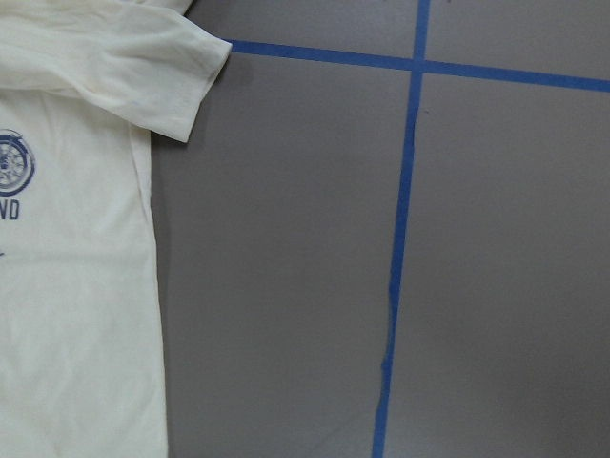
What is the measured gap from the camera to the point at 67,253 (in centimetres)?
36.9

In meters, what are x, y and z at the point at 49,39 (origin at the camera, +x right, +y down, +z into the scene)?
(-0.210, -0.154, 0.359)

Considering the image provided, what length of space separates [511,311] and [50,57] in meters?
0.438

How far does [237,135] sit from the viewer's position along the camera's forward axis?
372 mm

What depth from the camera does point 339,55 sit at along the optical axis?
372 mm

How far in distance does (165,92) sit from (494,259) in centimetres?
30.7

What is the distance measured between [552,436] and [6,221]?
1.642 ft

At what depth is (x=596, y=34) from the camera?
1.230 ft

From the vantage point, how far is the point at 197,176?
372 millimetres

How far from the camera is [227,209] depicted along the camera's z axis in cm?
37.2

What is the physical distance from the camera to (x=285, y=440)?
1.235 ft

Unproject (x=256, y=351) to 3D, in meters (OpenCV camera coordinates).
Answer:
(-0.042, 0.105, 0.375)

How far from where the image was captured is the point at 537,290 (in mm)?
378

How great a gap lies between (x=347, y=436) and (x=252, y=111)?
289 mm

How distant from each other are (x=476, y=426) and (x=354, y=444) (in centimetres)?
10.6

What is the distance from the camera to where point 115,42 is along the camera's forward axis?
353 mm

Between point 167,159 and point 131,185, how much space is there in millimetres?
37

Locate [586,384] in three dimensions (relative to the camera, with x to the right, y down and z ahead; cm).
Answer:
(24.3, 13.6, 38.0)
